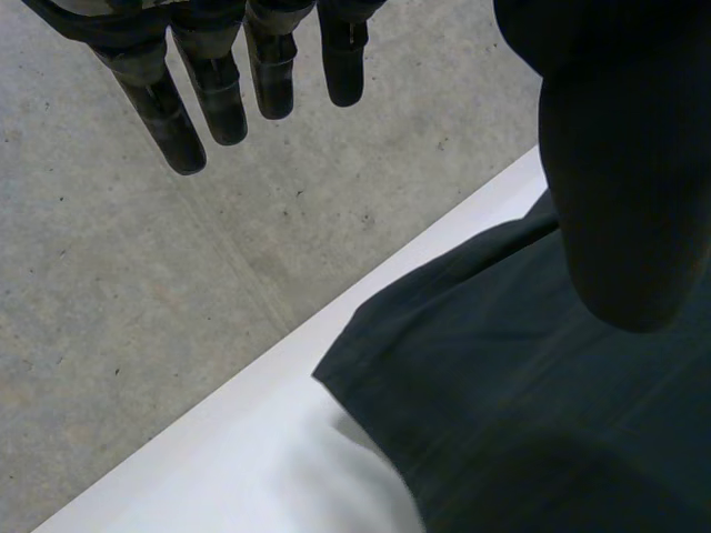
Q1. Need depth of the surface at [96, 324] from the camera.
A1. Depth: 55.2 cm.

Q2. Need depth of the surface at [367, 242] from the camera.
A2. Depth: 71.6 cm.

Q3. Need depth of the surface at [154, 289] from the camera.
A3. Depth: 58.2 cm.

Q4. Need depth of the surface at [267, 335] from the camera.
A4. Depth: 64.3 cm.

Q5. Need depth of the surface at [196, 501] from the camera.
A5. Depth: 34.8 cm.

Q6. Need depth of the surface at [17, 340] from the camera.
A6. Depth: 51.8 cm.

